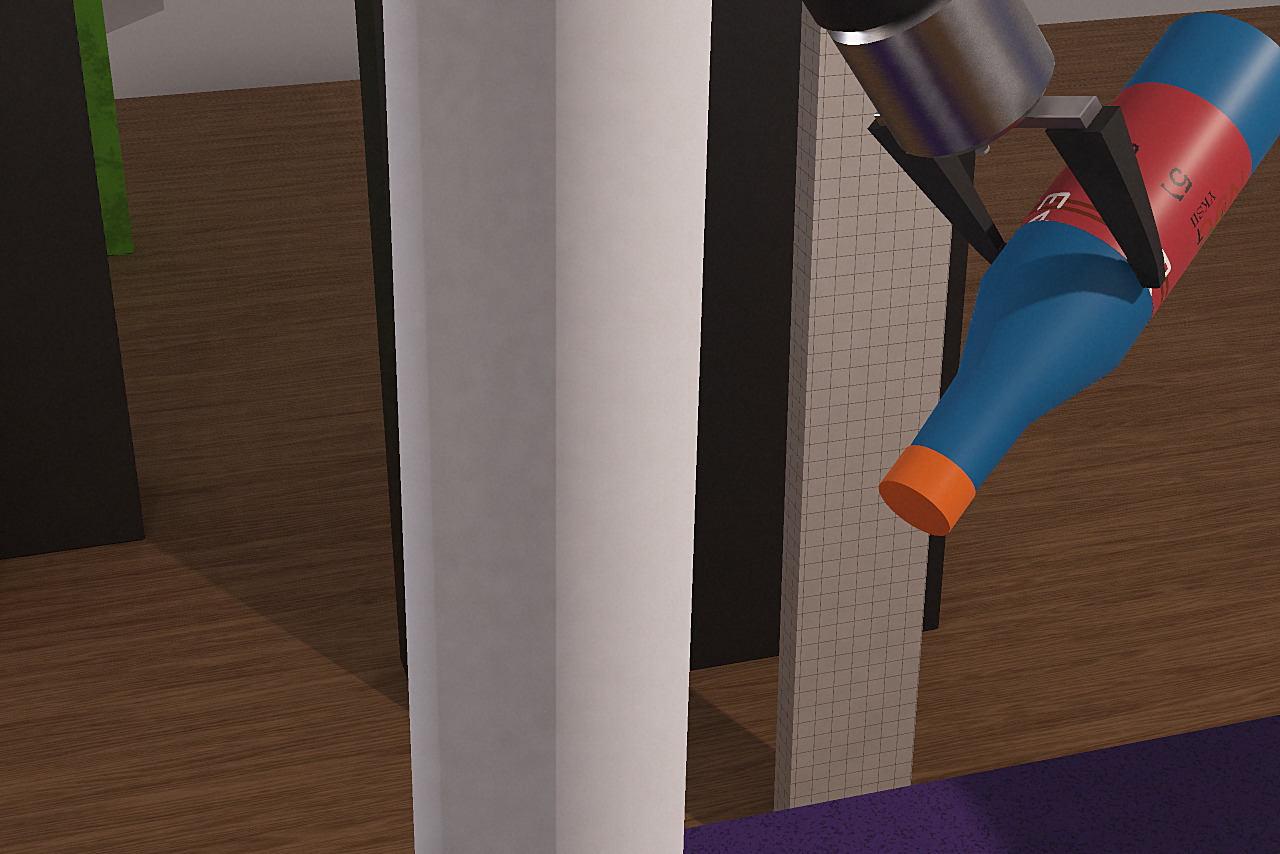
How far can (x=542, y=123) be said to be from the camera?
1.225 feet

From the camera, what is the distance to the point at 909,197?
5.690 ft

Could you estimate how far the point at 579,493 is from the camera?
1.340 feet

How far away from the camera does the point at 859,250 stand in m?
1.74

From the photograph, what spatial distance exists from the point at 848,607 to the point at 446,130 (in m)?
1.57

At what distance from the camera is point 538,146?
1.232 ft

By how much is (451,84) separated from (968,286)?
3319mm

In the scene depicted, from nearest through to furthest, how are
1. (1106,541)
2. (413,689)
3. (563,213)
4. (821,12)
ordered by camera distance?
(563,213) < (413,689) < (821,12) < (1106,541)

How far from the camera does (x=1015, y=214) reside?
3.99m

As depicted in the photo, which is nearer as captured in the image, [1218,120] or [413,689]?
[413,689]

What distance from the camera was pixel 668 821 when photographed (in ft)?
1.52

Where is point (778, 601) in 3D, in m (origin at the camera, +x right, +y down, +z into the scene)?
(0.178, 0.224, 2.411)

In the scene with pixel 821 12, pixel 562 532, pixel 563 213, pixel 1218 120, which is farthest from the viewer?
pixel 1218 120

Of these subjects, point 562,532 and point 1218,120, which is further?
point 1218,120

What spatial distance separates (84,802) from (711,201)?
3.294 feet

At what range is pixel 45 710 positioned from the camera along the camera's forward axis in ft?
7.70

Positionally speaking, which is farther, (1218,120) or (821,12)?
(1218,120)

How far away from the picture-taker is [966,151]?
645 millimetres

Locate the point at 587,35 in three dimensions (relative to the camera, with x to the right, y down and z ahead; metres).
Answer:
(-0.010, -0.077, 0.368)

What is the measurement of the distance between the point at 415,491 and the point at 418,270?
0.06 m

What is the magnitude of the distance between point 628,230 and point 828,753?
1660mm

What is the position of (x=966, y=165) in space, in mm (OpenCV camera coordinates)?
(386, -309, 2221)

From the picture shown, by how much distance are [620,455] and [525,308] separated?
0.134 feet
